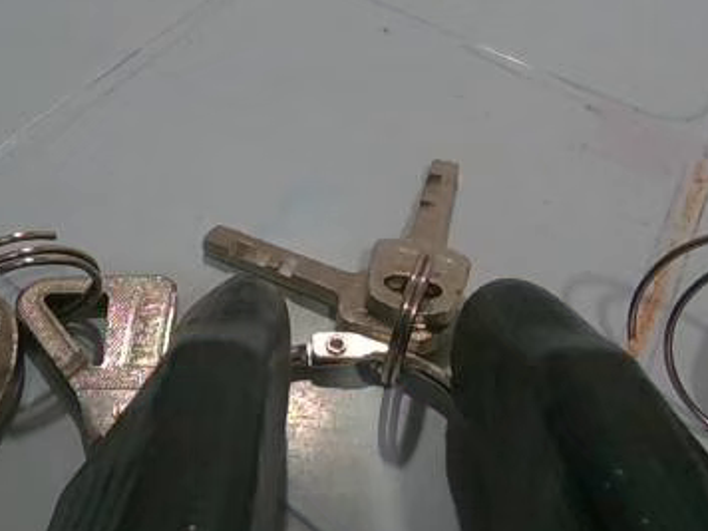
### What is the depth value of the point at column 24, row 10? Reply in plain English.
Approximately 16.4 centimeters.

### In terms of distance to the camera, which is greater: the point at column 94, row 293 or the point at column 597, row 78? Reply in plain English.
That's the point at column 597, row 78.

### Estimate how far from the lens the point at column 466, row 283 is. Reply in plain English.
The camera is 12.1 centimeters from the point at column 466, row 283.

